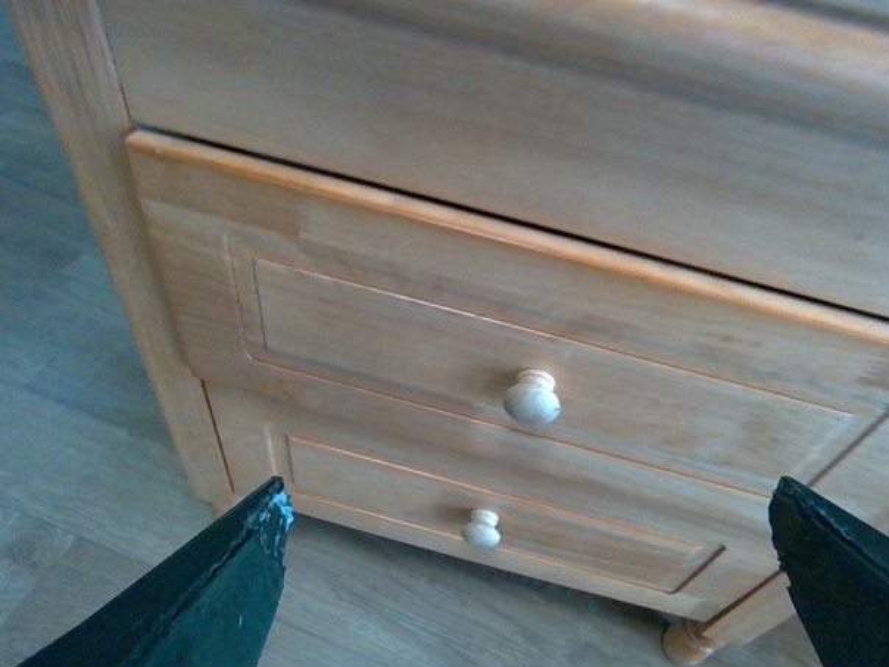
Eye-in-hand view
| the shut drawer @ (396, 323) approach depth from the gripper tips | 162 mm |
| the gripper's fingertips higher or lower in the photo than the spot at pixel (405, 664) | Higher |
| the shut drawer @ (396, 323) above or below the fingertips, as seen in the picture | Above |
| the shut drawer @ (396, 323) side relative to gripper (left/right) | Left |
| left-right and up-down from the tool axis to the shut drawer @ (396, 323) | 43 mm left, then 48 mm down |
